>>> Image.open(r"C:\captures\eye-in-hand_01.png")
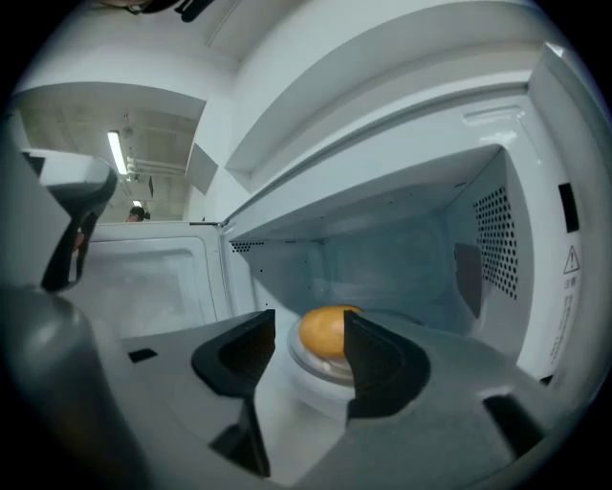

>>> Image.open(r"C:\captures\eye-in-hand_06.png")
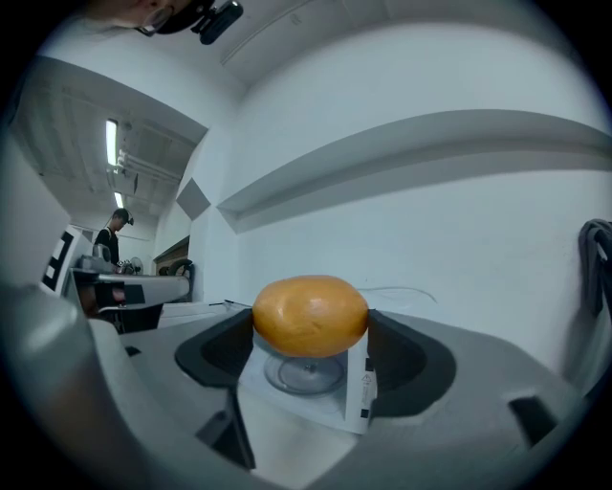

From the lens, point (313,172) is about 57.7cm away.
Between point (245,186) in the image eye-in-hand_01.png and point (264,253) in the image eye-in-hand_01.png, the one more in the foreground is point (264,253) in the image eye-in-hand_01.png.
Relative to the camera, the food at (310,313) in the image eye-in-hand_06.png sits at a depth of 7.4cm.
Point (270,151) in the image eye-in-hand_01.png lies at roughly 65.1cm from the camera.
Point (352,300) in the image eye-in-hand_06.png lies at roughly 8.3cm from the camera.
